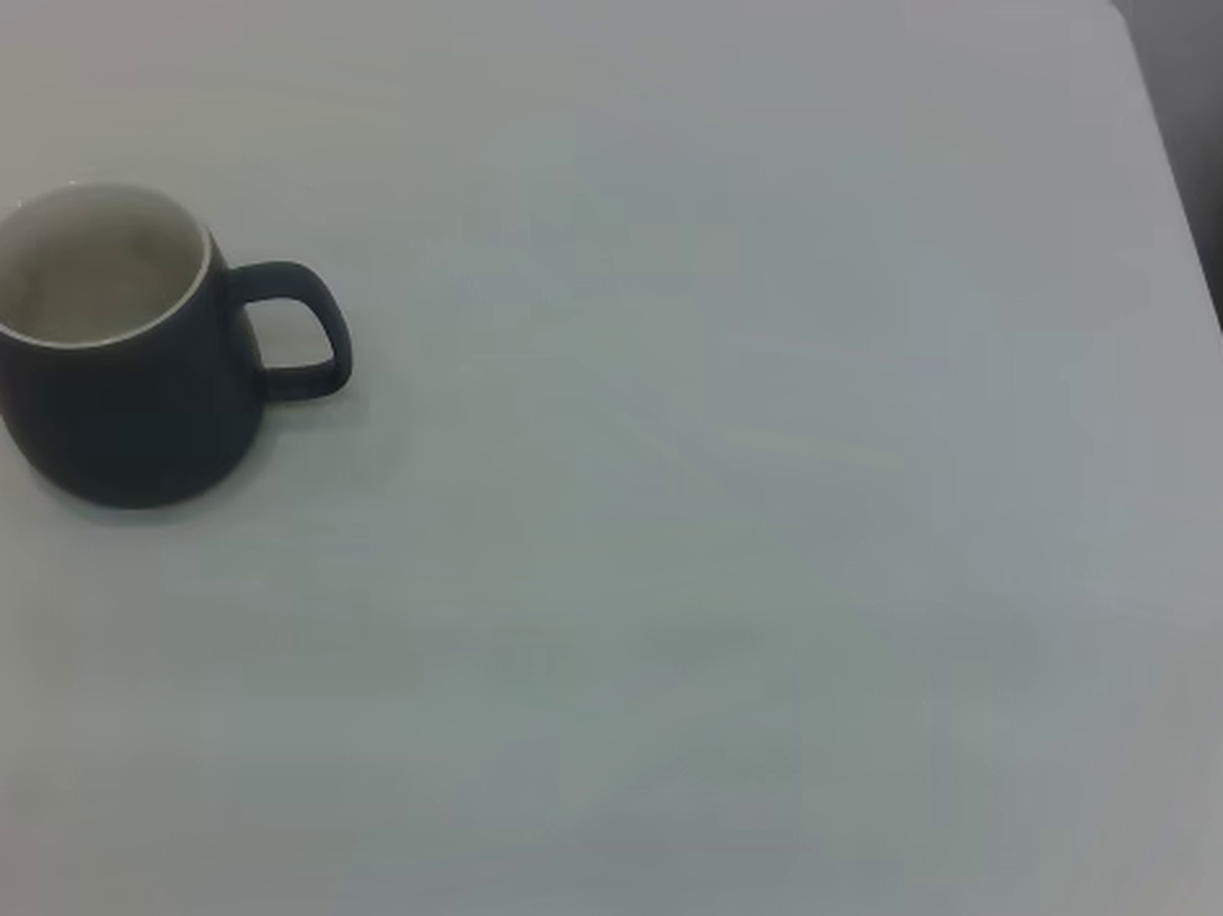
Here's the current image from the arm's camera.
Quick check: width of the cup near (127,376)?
around 9.8 centimetres
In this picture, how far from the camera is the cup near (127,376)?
around 51.9 centimetres
